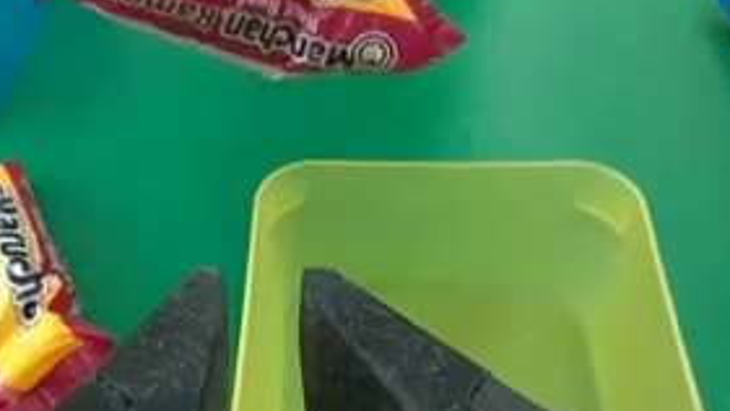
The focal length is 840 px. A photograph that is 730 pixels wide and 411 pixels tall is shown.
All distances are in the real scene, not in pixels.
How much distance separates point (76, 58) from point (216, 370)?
40.0 centimetres

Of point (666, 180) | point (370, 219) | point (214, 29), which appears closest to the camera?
point (214, 29)

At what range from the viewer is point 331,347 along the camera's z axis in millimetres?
90

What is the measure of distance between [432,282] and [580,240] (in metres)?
0.057

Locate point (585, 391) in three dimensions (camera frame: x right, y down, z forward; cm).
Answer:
(7.4, 6.4, 32.0)

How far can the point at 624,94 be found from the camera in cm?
42.0

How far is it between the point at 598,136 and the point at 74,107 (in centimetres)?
25.1

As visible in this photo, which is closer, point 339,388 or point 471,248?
point 339,388

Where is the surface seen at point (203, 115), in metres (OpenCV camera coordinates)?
(-0.080, -0.044, 0.411)

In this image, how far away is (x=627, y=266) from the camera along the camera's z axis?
30.0 cm

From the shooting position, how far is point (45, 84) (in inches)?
16.76

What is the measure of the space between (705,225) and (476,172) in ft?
0.389

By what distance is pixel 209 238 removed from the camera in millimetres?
364

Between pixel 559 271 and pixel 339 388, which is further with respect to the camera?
pixel 559 271

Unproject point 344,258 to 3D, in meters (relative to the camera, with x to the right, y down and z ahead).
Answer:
(-0.009, 0.020, 0.331)

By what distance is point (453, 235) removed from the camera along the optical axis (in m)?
0.325

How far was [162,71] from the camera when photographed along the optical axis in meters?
0.431

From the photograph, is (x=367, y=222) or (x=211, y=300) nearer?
(x=211, y=300)

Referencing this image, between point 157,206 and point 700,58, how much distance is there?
0.266 meters

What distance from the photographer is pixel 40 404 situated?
0.293 metres

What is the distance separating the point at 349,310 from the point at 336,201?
0.723ft

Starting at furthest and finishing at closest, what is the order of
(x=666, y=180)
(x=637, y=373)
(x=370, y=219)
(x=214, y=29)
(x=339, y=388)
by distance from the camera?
(x=666, y=180)
(x=370, y=219)
(x=637, y=373)
(x=214, y=29)
(x=339, y=388)

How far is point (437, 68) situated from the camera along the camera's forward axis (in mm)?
431
